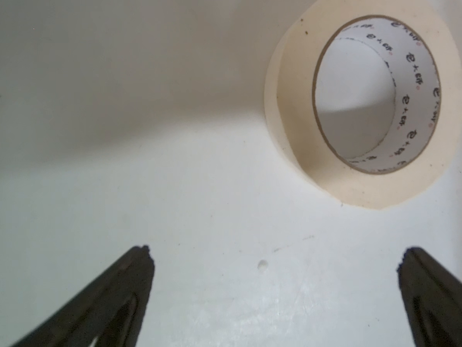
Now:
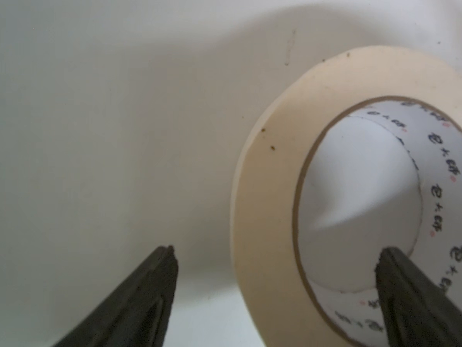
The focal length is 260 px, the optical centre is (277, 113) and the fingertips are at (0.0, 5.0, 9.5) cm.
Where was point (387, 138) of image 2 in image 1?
[377, 61]
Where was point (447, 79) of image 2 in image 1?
[424, 12]
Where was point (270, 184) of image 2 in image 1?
[301, 54]
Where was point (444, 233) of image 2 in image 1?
[406, 126]
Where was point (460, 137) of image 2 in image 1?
[426, 53]
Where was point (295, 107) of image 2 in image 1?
[323, 10]
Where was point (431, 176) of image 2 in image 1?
[404, 89]
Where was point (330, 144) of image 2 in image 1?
[338, 55]
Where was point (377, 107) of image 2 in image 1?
[374, 27]
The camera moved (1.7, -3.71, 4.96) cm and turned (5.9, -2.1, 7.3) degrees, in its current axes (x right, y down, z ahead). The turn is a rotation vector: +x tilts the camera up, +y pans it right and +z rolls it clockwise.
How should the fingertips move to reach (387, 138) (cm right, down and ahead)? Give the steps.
Match in image 1: (377, 61)
Lens distortion: small
With the camera's turn undone = (377, 61) rotated by (-5.9, 2.1, -7.3) degrees = (380, 75)
Parallax in y = 75 − 138 = -63 px
Pixels from centre = 75 − 113 = -38 px
Depth = (focal length × move down − pixels from centre × move ahead) ÷ parallax = (260 × (-3.71) − (-38) × 4.96) ÷ (-63) = (-964.6 − (-188.48)) ÷ (-63) = -776.12 ÷ (-63) = 12.3 cm
Right of the camera = (x − centre x) × depth ÷ focal length = (387 − 277) × 12.3 ÷ 260 = 5.2 cm
Down from the camera = (y − centre y) × depth ÷ focal length = (138 − 113) × 12.3 ÷ 260 = 1.2 cm
From the fingertips = (right, down, depth) − fingertips = (5.2, 1.2, 12.3) − (0.0, 5.0, 9.5) = (5.2, -3.8, 2.8) cm
Is that point where the fingertips would close? no
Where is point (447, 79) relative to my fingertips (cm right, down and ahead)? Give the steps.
Match in image 1: (424, 12)
Lens distortion: small, but non-square pixels can throw off triangulation
Depth by eye ≈ 10.4 cm
Right of the camera = (x − centre x) × depth ÷ focal length = (447 − 277) × 10.4 ÷ 260 = 6.8 cm
Down from the camera = (y − centre y) × depth ÷ focal length = (79 − 113) × 10.4 ÷ 260 = -1.4 cm
From the fingertips = (right, down, depth) − fingertips = (6.8, -1.4, 10.4) − (0.0, 5.0, 9.5) = (6.8, -6.4, 0.9) cm
Is that point where the fingertips would close? no
